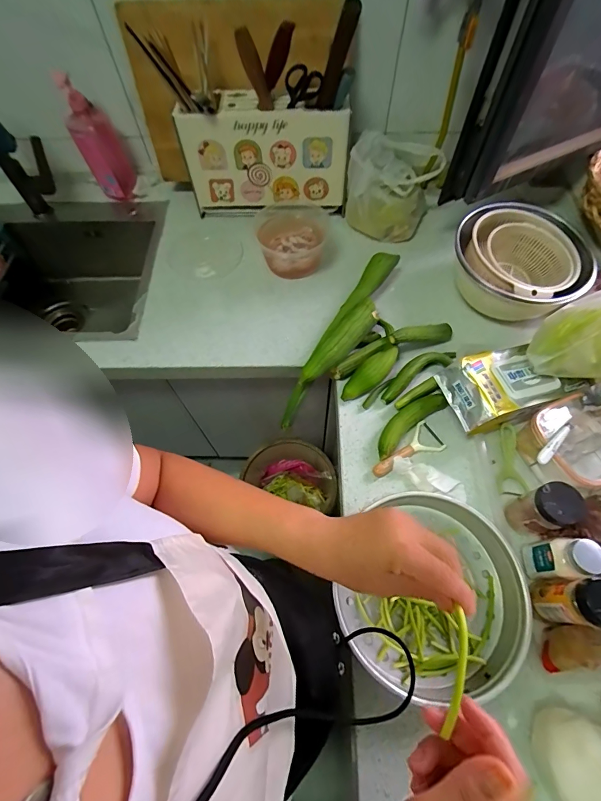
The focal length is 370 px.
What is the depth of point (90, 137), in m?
0.844
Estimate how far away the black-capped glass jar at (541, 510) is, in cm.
55.9
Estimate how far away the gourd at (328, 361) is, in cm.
70.6
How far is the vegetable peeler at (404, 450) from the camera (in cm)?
65.0
